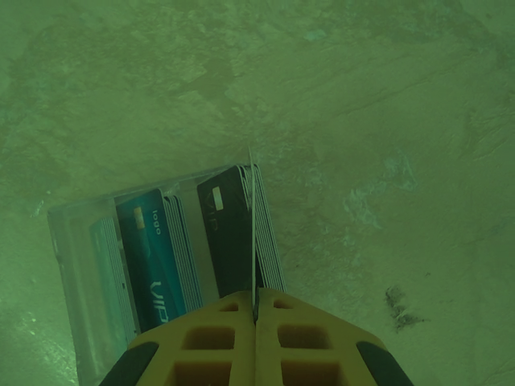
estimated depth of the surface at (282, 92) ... 21.7 cm.
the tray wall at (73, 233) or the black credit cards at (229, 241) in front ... The black credit cards.
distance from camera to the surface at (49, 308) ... 19.4 cm.
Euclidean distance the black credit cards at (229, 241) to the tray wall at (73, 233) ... 11.9 cm.
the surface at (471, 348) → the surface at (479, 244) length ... 7.1 cm.
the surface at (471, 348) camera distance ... 21.5 cm.
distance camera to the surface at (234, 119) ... 21.3 cm.
